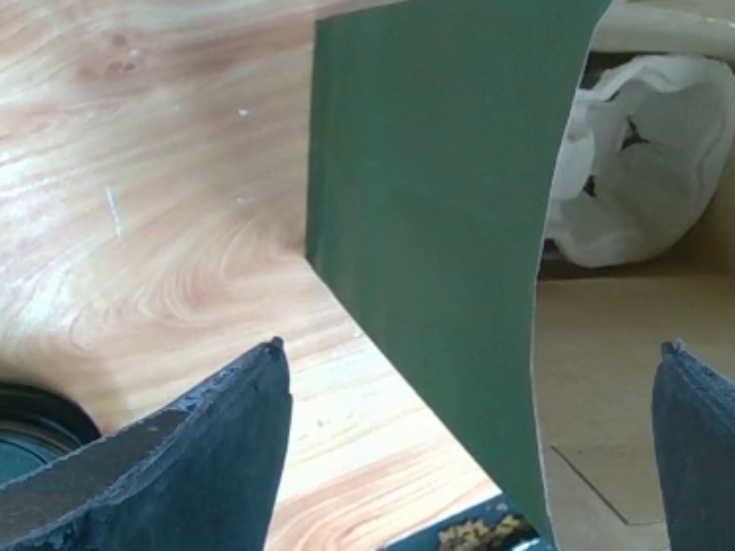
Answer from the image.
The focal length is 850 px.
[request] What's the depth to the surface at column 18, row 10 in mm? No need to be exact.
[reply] 362 mm
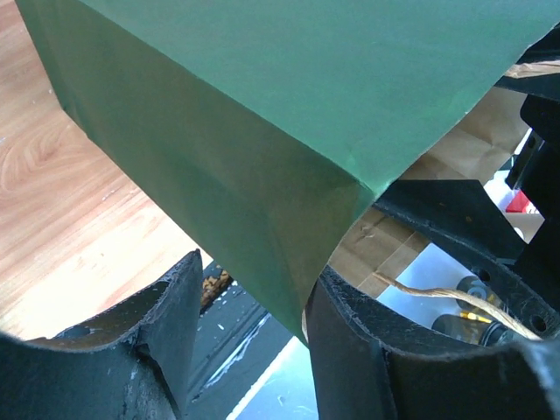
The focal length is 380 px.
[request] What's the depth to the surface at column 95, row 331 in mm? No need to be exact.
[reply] 70 mm
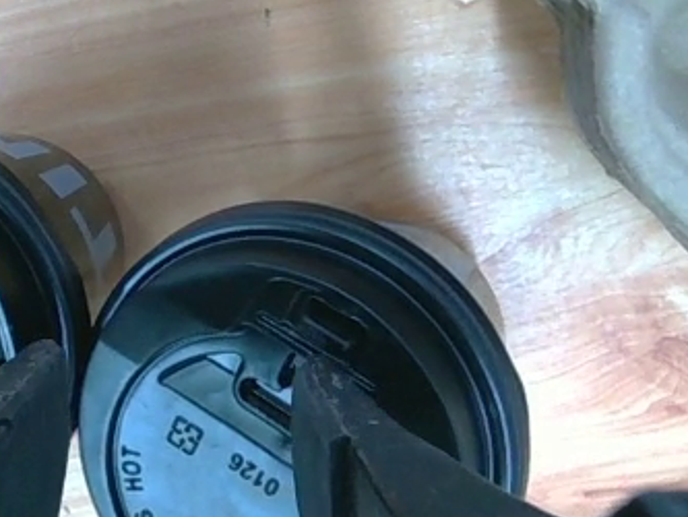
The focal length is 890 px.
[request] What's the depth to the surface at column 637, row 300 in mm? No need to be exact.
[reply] 264 mm
